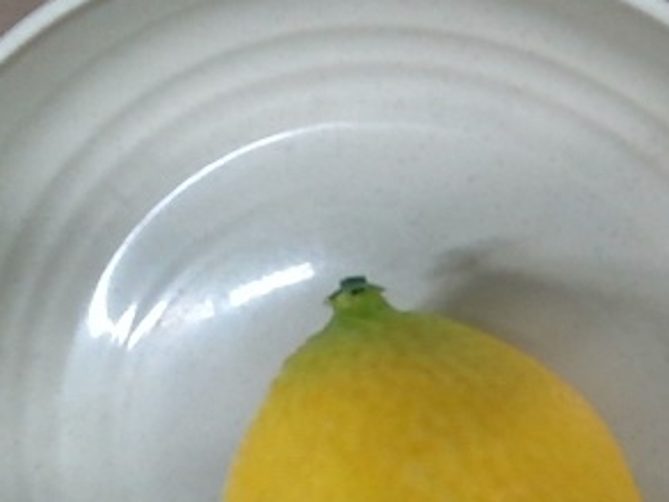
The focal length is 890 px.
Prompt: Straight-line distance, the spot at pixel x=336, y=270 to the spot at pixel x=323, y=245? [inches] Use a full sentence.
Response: The vector from the spot at pixel x=336, y=270 to the spot at pixel x=323, y=245 has a length of 0.2 in.

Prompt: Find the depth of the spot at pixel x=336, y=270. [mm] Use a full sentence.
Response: In camera coordinates, the spot at pixel x=336, y=270 has a depth of 159 mm.

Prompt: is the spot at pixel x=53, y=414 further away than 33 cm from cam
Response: No

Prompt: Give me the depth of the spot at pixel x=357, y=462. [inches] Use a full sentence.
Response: The spot at pixel x=357, y=462 is at a depth of 4.2 in.

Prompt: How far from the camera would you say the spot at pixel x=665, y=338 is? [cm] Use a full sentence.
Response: The z-distance from the camera to the spot at pixel x=665, y=338 is 13.8 cm.

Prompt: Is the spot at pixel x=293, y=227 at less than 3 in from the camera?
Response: No

